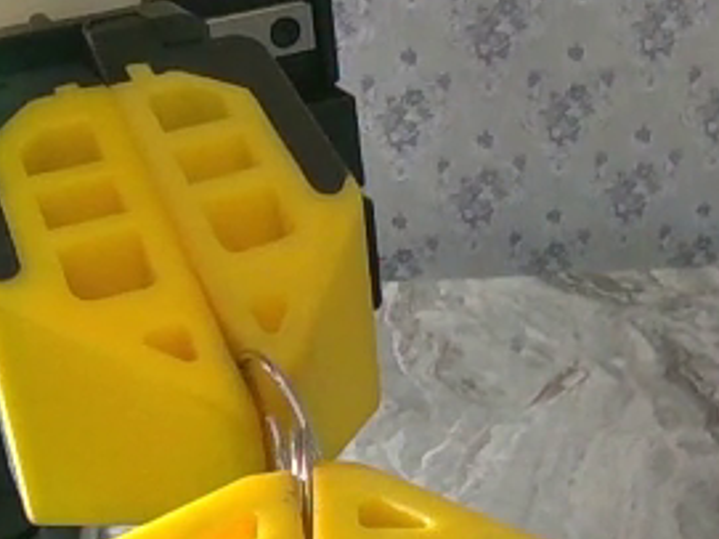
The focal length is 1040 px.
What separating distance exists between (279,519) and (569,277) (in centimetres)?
66.5

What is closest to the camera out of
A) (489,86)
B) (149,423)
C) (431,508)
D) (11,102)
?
(431,508)

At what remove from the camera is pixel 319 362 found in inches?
4.80

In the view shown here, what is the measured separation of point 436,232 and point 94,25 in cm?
61.7

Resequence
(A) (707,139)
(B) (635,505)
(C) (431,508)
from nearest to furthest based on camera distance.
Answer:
(C) (431,508) < (B) (635,505) < (A) (707,139)

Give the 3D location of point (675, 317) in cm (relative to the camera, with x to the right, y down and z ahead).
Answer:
(20.5, 2.9, 69.8)

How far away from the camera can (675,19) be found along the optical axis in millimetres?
706

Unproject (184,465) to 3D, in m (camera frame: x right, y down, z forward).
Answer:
(-0.019, 0.021, 0.117)

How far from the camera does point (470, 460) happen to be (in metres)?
0.580

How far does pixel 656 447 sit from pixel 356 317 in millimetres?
499

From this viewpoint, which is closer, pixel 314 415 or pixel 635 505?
pixel 314 415

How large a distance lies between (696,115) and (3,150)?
684 millimetres

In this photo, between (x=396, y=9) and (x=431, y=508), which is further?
(x=396, y=9)

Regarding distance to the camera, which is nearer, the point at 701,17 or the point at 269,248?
the point at 269,248

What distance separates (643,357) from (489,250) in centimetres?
16.3

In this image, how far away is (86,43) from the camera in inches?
6.32

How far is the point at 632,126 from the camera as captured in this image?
2.452 feet

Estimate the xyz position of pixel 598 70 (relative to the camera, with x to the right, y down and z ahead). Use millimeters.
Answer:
(166, -139, 719)

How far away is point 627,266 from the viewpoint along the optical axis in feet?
2.679

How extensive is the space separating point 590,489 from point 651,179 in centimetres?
29.1

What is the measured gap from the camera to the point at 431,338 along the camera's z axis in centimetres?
66.8

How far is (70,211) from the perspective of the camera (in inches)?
5.24

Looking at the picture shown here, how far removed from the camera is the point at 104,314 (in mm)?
118
